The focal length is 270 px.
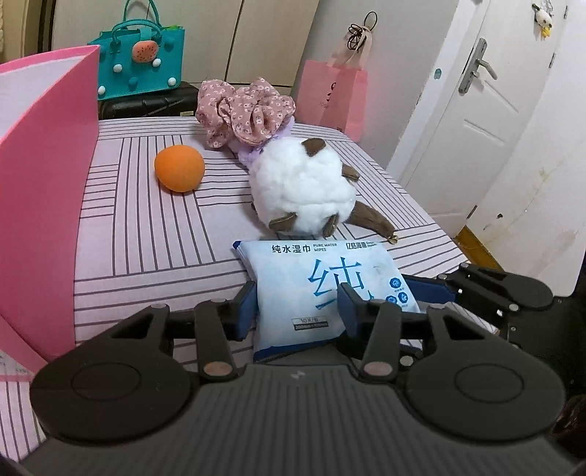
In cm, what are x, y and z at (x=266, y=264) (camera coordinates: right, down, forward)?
(-1.8, 2.3, 16.5)

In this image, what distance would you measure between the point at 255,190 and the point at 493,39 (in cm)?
101.3

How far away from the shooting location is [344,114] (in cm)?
84.3

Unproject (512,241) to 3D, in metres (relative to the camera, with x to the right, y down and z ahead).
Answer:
(1.291, 0.096, 1.245)

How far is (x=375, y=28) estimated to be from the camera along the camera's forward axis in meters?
0.739

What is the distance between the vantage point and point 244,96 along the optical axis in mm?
250

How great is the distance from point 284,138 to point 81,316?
0.598 feet

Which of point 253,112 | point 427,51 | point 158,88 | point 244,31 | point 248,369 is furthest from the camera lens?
point 244,31

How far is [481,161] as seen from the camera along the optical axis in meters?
1.072

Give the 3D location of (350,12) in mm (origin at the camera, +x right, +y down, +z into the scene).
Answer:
(215, -837, 813)

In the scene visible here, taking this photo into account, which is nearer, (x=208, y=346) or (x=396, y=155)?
(x=208, y=346)

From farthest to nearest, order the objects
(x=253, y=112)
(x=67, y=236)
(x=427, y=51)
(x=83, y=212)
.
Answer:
(x=427, y=51) → (x=253, y=112) → (x=83, y=212) → (x=67, y=236)

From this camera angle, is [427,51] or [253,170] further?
[427,51]

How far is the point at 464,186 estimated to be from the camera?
1158mm

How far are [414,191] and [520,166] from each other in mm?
848

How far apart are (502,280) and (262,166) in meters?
0.196

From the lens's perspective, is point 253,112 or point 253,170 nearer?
point 253,170

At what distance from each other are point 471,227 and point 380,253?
1.671 meters

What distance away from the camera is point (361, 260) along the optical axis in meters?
0.185

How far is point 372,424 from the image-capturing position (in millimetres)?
39

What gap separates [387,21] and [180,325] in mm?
1004

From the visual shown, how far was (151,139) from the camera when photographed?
0.891ft

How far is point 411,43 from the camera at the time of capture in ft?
2.112
